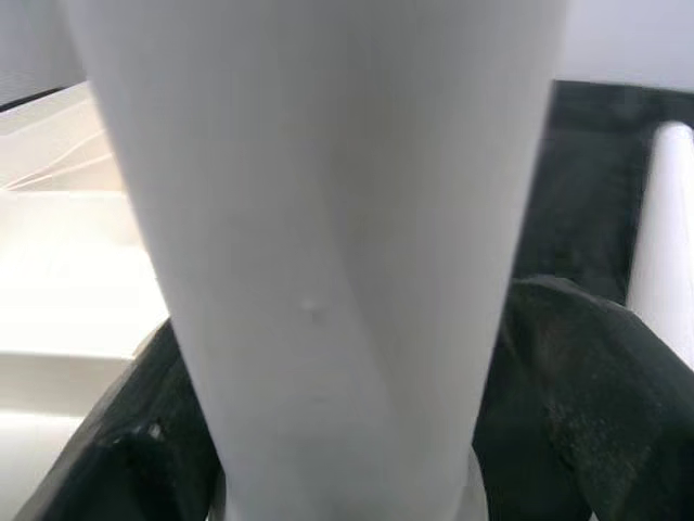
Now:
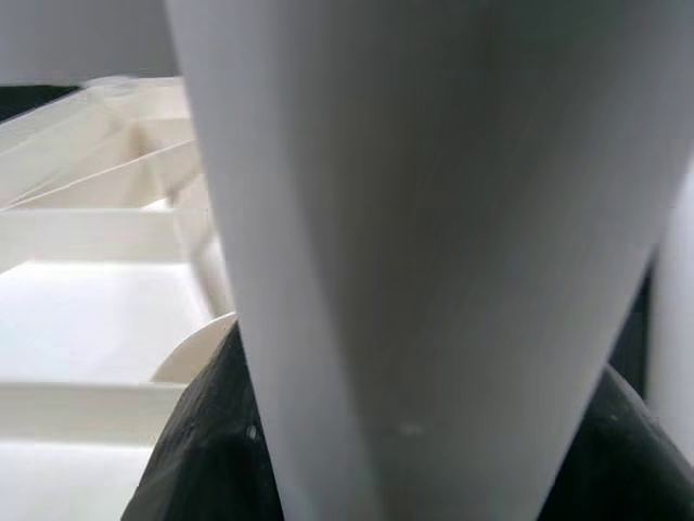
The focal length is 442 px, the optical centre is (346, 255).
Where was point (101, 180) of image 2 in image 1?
[101, 168]
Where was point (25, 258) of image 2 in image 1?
[31, 234]
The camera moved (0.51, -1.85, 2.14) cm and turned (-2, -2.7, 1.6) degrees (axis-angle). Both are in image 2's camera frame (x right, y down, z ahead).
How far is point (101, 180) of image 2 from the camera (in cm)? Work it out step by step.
Same point in image 1: (101, 168)
Lens distortion: small
With the camera's turn undone = (101, 168) rotated by (2, 2.7, -1.6) degrees = (123, 161)
Shift in x = 123 - 101 = 22 px
Pixels from centre = 123 - 346 = -223 px
Depth = (focal length * move right - pixels from centre * move ahead) / shift = (442 * 0.51 - (-223) * 2.14) / 22 = (225.42 - (-477.22)) / 22 = 702.64 / 22 = 31.9 cm
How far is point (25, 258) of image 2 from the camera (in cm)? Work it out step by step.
Same point in image 1: (31, 234)
Lens distortion: small
With the camera's turn undone = (31, 234) rotated by (2, 2.7, -1.6) degrees = (60, 228)
Shift in x = 60 - 25 = 35 px
Pixels from centre = 60 - 346 = -286 px
Depth = (focal length * move right - pixels from centre * move ahead) / shift = (442 * 0.51 - (-286) * 2.14) / 35 = (225.42 - (-612.04)) / 35 = 837.46 / 35 = 23.9 cm
